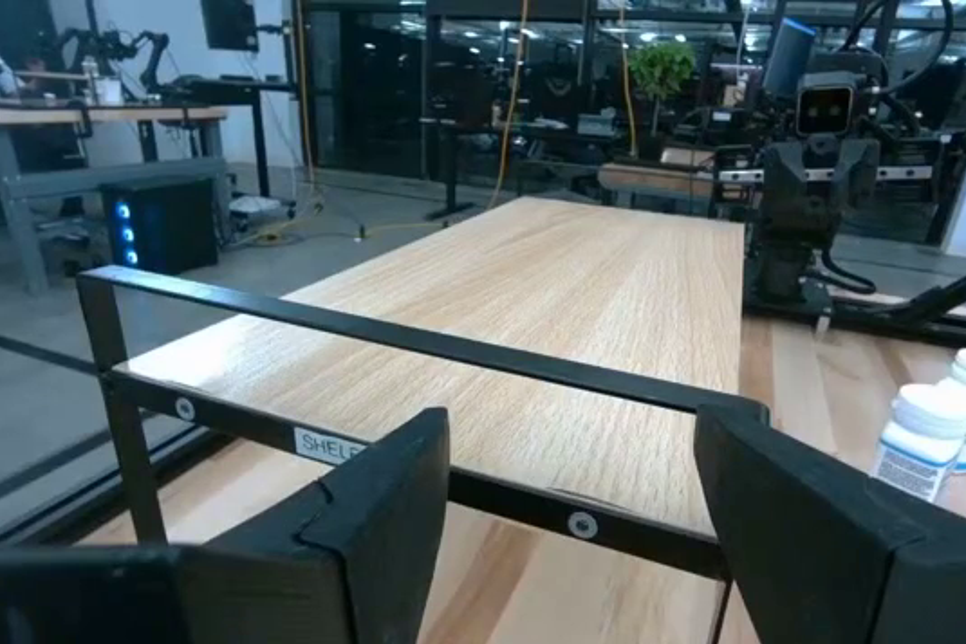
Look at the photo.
- jaw tip to the white bottle seen at (932,421) distance (mm): 328
